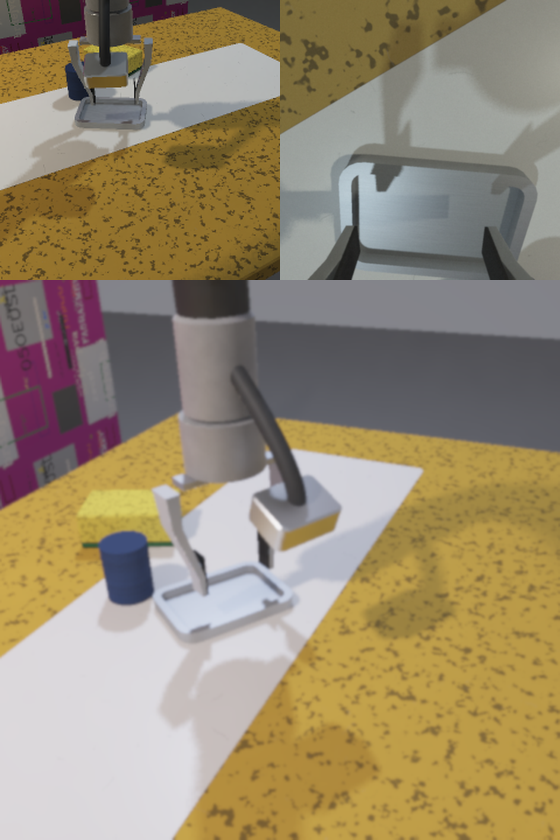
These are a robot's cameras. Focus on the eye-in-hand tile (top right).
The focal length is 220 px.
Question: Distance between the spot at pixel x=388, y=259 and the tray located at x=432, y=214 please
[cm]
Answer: approx 4.6 centimetres

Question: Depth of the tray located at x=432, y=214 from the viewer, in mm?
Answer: Maybe 140 millimetres.

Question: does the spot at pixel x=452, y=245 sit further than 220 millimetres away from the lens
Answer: Nope

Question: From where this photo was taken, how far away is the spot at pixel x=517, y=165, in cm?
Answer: The spot at pixel x=517, y=165 sits about 13.0 centimetres away.

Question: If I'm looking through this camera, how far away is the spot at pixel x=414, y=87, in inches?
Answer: Estimated at 4.6 inches.

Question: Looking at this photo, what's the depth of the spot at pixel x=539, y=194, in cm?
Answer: 13.7 centimetres, roughly.

